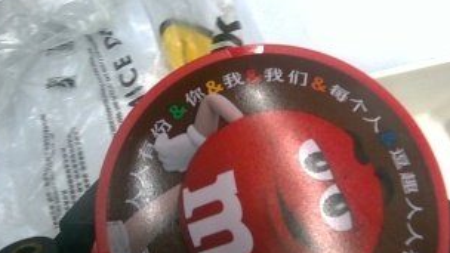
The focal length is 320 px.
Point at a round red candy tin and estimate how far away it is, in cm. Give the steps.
Location: (273, 218)
Edge pixels: (98, 190), (445, 193)
Size in the image = sqrt((445 - 98)^2 + (193 - 190)^2) = 347 px
True size ≈ 5.8 cm
Depth = focal length * true size / size in the image = 320 * 5.8 / 347 = 5.3 cm
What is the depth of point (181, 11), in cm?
24.9
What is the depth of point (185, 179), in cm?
5.2
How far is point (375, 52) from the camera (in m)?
0.286
